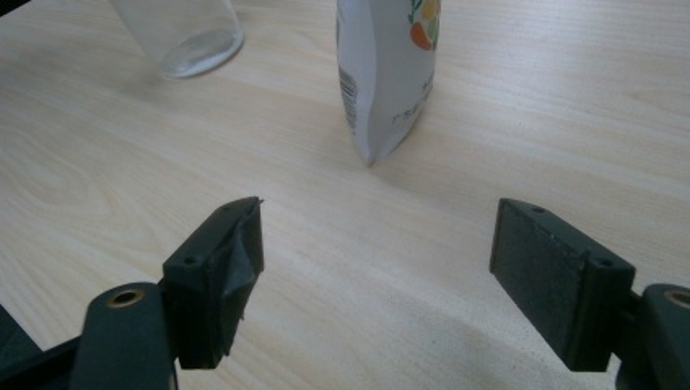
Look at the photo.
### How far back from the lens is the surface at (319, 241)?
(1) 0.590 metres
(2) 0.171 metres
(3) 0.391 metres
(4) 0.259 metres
(2)

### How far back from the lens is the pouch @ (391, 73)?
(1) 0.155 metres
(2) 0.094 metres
(1)

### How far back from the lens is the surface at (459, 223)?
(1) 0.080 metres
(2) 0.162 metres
(2)

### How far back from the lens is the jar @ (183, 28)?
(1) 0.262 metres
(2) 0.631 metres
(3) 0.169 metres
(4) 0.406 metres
(1)

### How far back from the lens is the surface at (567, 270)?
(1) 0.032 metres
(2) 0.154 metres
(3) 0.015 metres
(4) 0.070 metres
(4)

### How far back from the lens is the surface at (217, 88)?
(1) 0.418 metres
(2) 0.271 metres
(2)

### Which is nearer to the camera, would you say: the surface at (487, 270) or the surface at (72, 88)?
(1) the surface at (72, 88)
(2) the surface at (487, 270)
(2)

